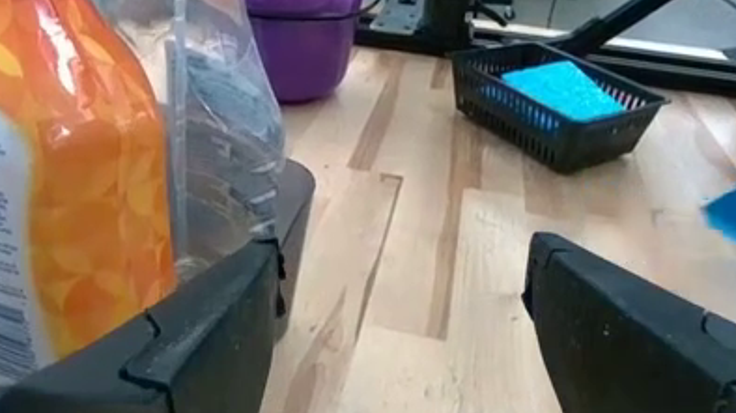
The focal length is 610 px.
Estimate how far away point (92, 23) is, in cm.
21.2
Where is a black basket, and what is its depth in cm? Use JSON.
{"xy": [570, 144], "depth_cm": 45.5}
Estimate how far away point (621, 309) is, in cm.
7.7
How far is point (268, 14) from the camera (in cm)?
48.3
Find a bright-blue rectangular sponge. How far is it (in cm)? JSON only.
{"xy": [555, 83], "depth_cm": 51.9}
